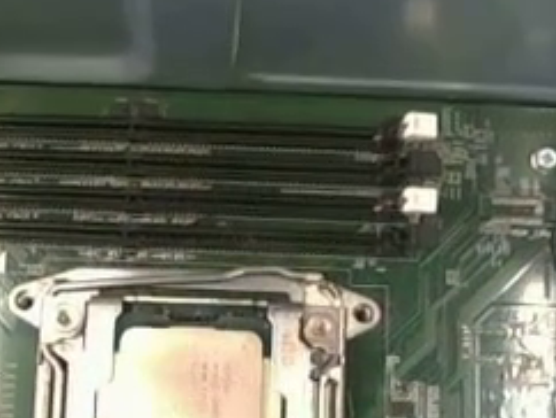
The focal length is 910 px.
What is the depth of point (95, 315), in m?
0.251
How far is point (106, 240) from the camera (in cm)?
25.8
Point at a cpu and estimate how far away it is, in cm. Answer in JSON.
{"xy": [184, 396], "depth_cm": 24.6}
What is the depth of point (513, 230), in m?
0.263
